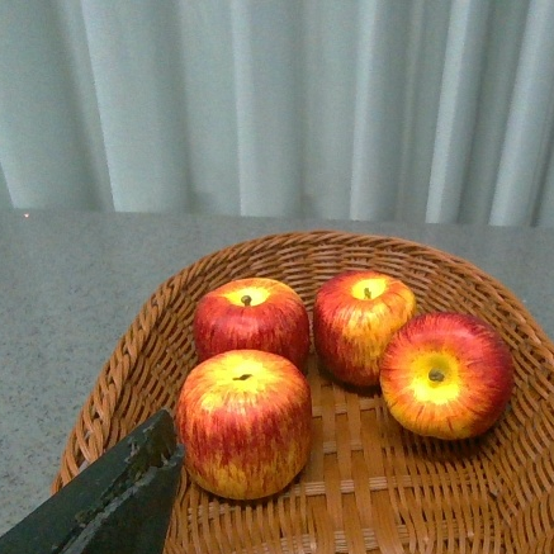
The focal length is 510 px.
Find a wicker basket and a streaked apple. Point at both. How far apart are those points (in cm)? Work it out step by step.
Wicker basket: pixel (399, 519), depth ~ 25.1 cm
Streaked apple: pixel (448, 367), depth ~ 25.9 cm
Gap in the image plane ~ 7.9 cm
Depth gap = 25.9 - 25.1 = 0.8 cm
Total distance = sqrt(gap in the image plane**2 + depth gap**2) = sqrt(7.9**2 + 0.8**2) = 7.9 cm
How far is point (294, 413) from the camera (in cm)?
24.0
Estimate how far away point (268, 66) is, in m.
0.574
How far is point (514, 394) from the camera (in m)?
0.289
